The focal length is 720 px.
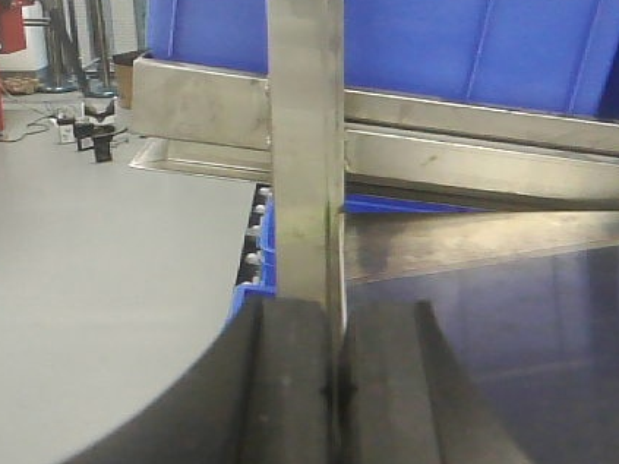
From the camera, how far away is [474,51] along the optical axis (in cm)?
67.3

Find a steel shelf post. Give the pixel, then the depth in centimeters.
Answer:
(303, 81), 58.5 centimeters

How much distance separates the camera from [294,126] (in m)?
0.60

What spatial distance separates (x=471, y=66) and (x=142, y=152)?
33.0 centimetres

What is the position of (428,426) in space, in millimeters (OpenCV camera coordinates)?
(14, 22, 85)

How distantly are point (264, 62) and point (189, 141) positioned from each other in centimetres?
10.3

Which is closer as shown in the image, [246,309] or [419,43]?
[246,309]

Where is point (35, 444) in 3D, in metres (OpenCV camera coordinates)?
(-0.532, 0.411, 1.454)

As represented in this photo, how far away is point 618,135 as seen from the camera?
672 mm

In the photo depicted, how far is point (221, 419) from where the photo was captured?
0.08m

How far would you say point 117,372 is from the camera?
1636mm

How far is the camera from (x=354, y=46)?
0.67 m

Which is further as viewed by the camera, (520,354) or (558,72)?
(558,72)

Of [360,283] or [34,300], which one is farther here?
[34,300]

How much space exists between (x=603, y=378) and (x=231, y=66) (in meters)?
0.44

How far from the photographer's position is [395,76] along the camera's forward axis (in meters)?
0.68

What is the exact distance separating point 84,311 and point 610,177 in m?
1.54

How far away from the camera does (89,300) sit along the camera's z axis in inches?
76.84
